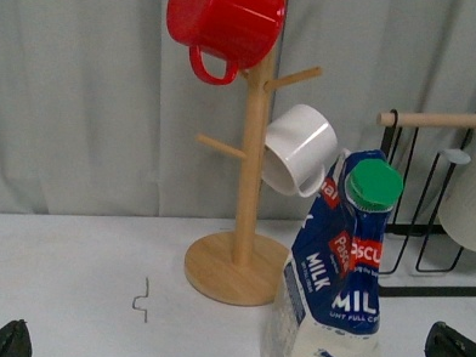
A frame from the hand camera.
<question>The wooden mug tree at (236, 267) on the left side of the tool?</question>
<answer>nope</answer>
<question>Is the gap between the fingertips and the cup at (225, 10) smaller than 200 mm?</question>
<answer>nope</answer>
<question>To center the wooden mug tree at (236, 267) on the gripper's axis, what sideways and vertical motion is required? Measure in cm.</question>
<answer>right: 6 cm and down: 23 cm</answer>
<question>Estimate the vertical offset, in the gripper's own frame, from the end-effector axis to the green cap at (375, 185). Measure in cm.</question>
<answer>down: 5 cm</answer>
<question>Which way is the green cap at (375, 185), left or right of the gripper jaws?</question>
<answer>right</answer>
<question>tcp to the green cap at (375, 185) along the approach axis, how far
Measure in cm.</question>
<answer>18 cm</answer>
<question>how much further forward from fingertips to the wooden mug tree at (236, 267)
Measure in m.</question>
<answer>0.35 m</answer>
